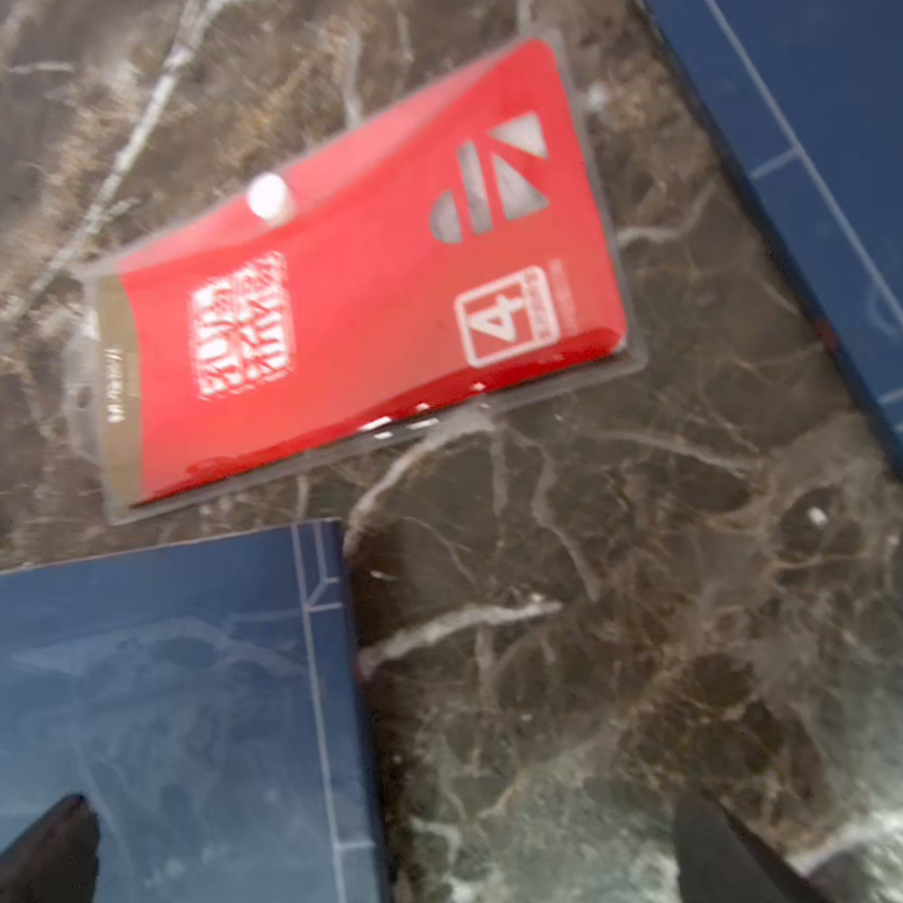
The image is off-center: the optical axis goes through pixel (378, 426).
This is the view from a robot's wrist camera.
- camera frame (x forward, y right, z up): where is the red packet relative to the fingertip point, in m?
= (0.078, -0.025, 0.078)
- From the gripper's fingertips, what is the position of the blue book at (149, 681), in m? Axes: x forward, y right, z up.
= (0.044, -0.052, -0.002)
